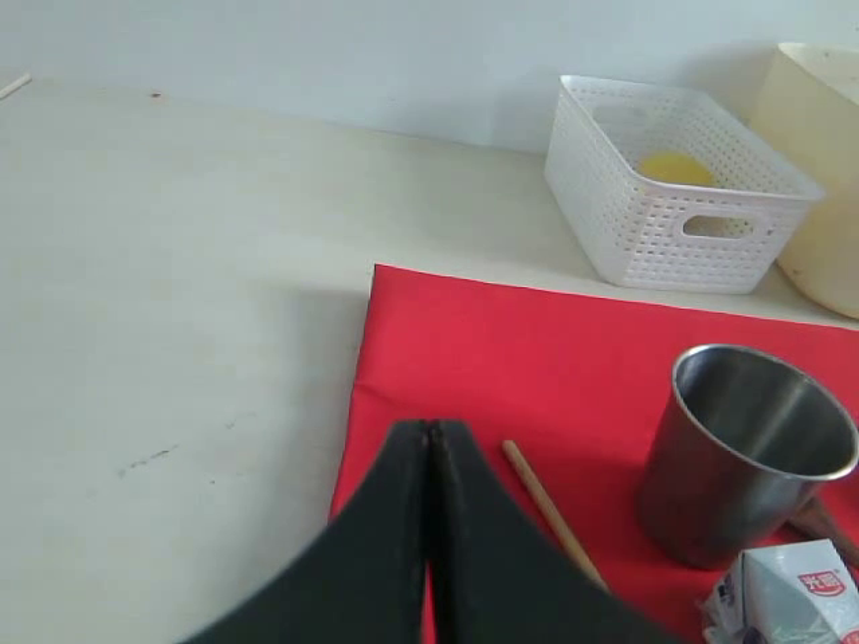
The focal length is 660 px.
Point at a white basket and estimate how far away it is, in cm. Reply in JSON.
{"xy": [648, 234], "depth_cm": 45.9}
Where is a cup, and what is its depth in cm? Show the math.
Position in the image: (753, 435)
Edges: (636, 512), (811, 378)
Size in pixels = sqrt((811 - 636)^2 + (512 - 378)^2) = 220 px
Physical size ≈ 10.0 cm
Distance from the camera = focal length * physical size / size in pixels = 660 * 10.0 / 220 = 30.0 cm
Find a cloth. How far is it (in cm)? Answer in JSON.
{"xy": [561, 374], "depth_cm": 38.8}
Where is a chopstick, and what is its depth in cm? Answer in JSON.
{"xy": [529, 479], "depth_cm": 32.5}
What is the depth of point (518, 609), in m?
0.064
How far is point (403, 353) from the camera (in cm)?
37.0
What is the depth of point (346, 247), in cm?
48.4
